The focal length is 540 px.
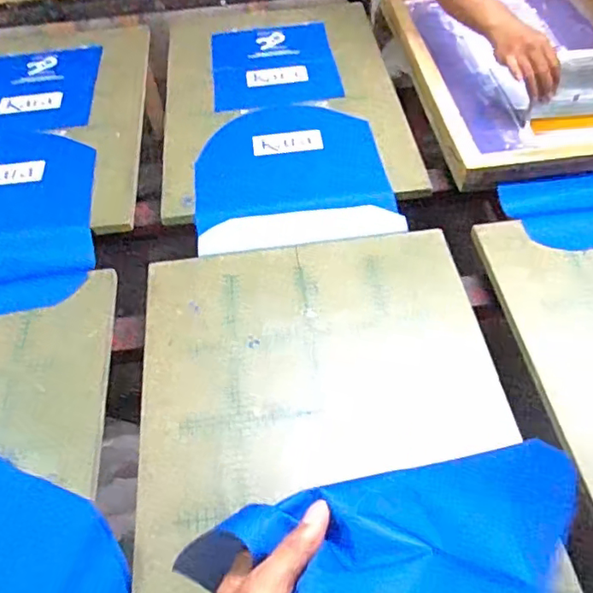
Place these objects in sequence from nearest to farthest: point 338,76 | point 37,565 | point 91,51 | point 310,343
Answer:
point 37,565 → point 310,343 → point 338,76 → point 91,51

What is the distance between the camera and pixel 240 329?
2.429ft

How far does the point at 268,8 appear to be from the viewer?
1.287 m

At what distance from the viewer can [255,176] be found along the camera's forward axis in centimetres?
93.5

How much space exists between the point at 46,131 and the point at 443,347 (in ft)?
2.740

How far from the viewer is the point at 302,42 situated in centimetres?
117.2

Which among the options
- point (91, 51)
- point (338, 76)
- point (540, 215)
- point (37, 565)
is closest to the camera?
point (37, 565)

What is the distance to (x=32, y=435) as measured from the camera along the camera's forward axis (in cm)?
66.8

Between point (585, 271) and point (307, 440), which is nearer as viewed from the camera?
point (307, 440)

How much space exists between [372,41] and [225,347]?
2.543 ft

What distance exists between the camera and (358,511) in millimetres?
306

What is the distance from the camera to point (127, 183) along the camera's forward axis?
0.954 metres

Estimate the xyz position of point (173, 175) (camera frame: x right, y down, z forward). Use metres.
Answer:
(-0.210, -0.207, 0.930)

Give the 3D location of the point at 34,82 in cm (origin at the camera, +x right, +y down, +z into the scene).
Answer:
(-55.5, -45.3, 114.9)

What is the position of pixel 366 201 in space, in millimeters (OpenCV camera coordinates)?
(118, -160, 911)

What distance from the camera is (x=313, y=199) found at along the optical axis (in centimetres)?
92.5

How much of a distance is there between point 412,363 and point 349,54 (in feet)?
2.363

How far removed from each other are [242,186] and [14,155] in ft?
1.455

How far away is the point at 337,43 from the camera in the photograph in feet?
3.791

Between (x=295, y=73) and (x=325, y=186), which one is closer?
(x=325, y=186)

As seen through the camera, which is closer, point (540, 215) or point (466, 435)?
point (466, 435)

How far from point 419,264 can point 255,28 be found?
0.762 meters

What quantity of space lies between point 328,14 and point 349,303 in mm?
808
